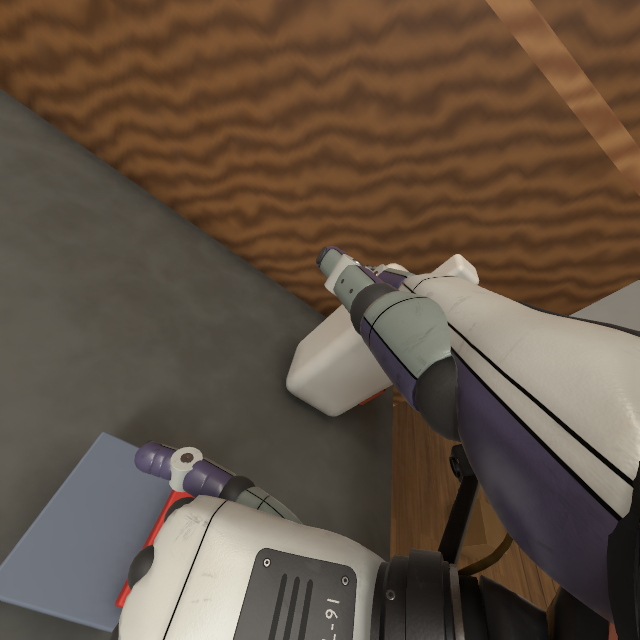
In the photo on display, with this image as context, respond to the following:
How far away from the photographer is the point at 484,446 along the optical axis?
0.062 metres

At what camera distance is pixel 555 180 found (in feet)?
1.313

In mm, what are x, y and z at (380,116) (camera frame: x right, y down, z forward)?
(73, -245, 391)

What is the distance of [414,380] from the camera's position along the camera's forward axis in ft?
0.277

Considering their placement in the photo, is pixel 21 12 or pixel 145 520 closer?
pixel 145 520

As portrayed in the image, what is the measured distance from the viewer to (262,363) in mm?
463

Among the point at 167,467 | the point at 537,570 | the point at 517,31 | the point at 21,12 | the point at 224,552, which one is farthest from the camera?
the point at 537,570

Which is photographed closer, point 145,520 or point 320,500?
point 145,520

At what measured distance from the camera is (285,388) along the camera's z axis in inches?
18.24

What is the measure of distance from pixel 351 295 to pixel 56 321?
0.351 meters

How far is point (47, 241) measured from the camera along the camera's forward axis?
37.4 cm

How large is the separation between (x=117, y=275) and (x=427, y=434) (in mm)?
1774

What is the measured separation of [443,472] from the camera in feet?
5.591

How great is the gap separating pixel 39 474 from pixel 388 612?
297 millimetres

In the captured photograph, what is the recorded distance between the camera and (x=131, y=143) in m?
0.468

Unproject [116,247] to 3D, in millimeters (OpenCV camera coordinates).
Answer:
(-266, -95, 424)

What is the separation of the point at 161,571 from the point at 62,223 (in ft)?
1.411

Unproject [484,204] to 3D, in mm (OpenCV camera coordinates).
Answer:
(220, -154, 433)

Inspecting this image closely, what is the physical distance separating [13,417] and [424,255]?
50.7cm

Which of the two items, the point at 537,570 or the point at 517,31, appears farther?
the point at 537,570

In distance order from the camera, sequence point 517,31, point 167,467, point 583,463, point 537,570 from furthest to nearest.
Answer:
point 537,570
point 517,31
point 167,467
point 583,463

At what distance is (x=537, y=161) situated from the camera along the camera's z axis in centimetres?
39.1

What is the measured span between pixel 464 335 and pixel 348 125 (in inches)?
16.01
